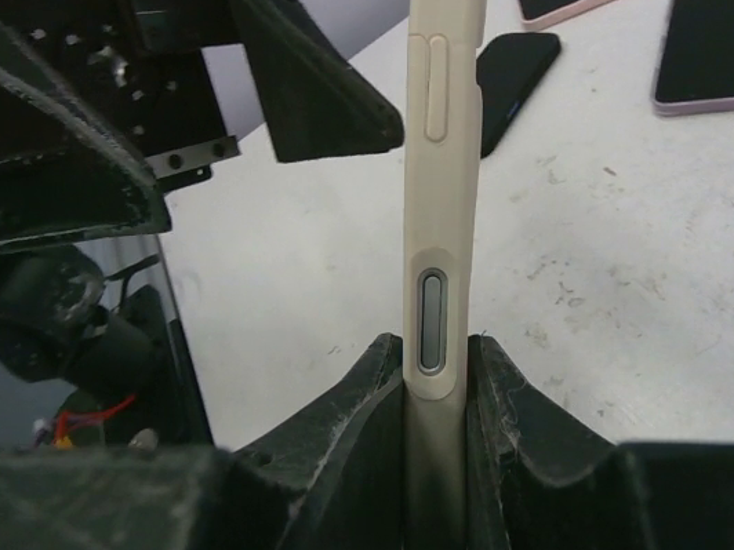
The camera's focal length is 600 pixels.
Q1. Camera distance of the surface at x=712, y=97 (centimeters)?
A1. Its depth is about 39.2 cm.

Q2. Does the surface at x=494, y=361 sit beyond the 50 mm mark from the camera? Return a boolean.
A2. true

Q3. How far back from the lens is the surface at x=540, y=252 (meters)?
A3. 0.402 m or so.

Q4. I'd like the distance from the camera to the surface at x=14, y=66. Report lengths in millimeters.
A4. I'd say 166 mm.

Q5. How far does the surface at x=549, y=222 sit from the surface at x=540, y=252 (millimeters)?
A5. My estimate is 27 mm.

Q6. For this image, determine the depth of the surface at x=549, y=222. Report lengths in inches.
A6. Somewhere near 16.2 in.

